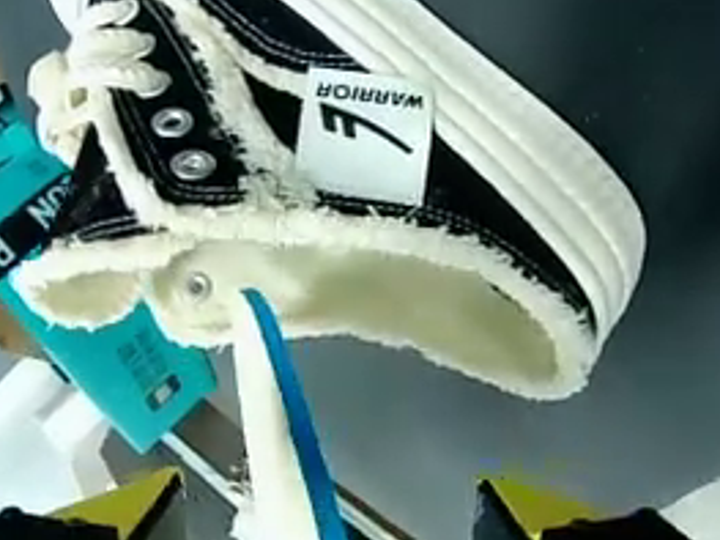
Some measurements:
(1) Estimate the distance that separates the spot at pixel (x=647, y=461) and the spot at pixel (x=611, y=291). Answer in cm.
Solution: Roughly 14.3 cm.
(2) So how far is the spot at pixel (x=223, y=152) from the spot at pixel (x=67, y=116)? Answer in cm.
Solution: Roughly 6.9 cm.
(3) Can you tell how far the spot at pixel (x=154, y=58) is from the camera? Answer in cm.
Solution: Roughly 15.3 cm.
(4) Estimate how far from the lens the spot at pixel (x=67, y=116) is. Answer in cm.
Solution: Roughly 16.5 cm.
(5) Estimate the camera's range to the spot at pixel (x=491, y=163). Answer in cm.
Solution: Roughly 14.6 cm.
